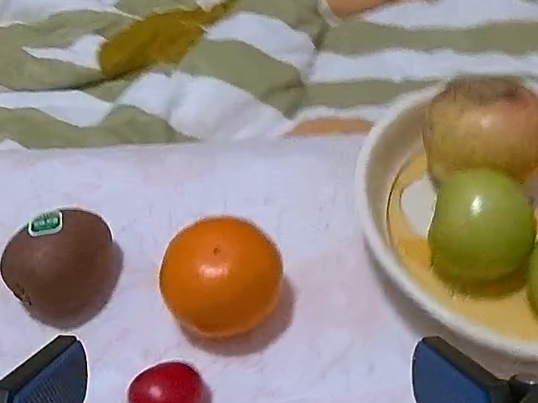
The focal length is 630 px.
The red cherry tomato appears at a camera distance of 10.3 inches.
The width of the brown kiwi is 2.5 inches.
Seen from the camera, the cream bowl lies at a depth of 12.5 inches.
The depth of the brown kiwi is 11.9 inches.
